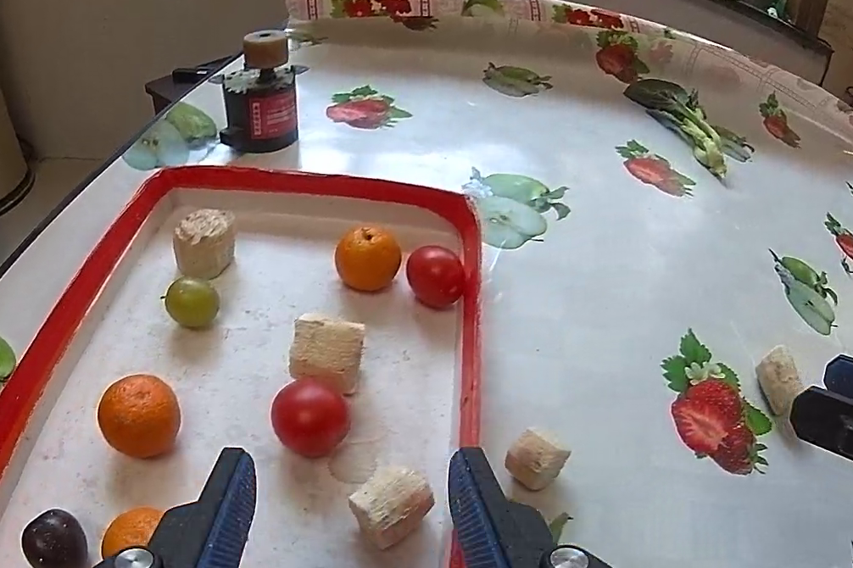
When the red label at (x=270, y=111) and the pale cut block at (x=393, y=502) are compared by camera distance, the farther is the red label.
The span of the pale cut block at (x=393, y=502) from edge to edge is 30 millimeters.
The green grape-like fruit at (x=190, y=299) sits 250 millimeters from the camera.
